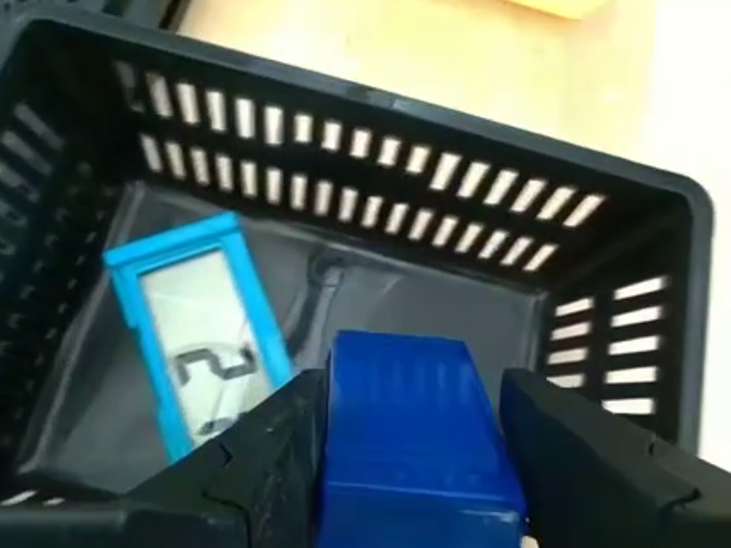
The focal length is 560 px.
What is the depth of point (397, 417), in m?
0.098
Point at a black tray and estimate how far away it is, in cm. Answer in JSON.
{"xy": [629, 234], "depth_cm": 13.0}
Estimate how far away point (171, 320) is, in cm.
13.9
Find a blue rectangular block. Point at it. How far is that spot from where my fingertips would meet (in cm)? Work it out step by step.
Where the fingertips would meet: at (411, 387), depth ≈ 11.0 cm
Blue rectangular block: at (410, 425), depth ≈ 9.6 cm
Forward = object depth − fingertip depth = 9.6 − 11.0 = -1.4 cm
Right of the fingertips ≈ -0.1 cm
Down from the fingertips ≈ 0.4 cm
Total distance = √(forward² + right² + down²) = √((-1.4)² + (-0.1)² + 0.4²) = 1.5 cm
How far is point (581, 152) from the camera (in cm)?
11.8
